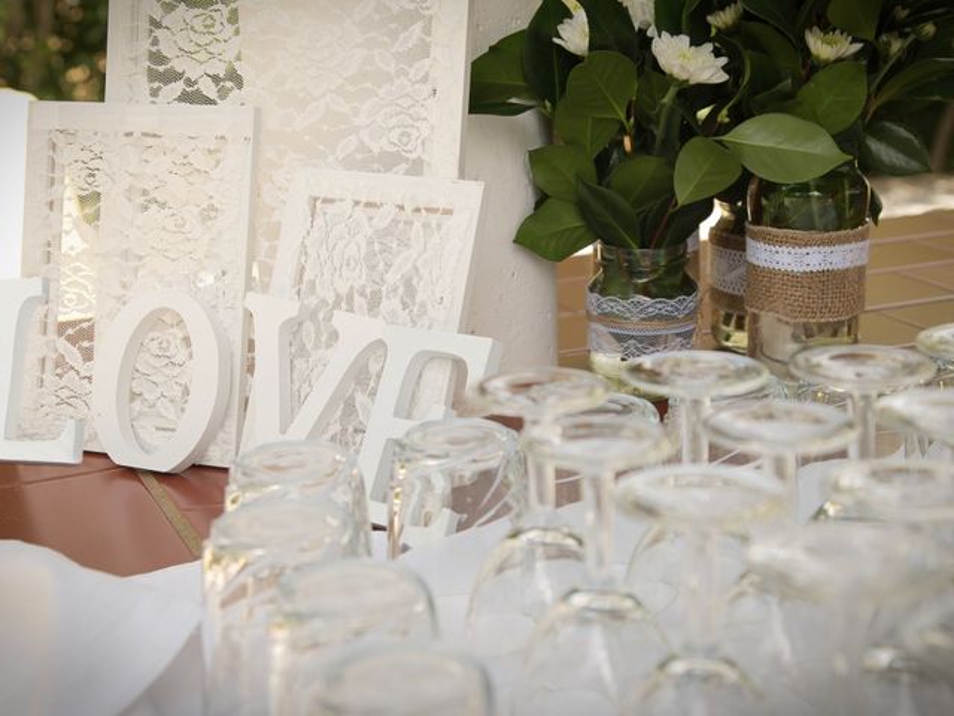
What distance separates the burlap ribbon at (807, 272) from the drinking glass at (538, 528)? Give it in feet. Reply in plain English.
Straight line: 2.2 ft.

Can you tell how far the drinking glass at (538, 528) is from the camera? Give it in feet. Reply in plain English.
Around 3.8 ft.

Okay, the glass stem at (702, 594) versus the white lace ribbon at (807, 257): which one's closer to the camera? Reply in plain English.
Pretty sure it's the glass stem.

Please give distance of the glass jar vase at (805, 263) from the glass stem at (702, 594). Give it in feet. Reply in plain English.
roughly 2.4 ft

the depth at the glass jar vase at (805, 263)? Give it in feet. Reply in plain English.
Looks like 5.8 ft.

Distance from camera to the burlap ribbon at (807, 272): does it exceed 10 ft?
no

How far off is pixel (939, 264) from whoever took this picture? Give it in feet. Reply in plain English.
I'd estimate 7.6 ft.

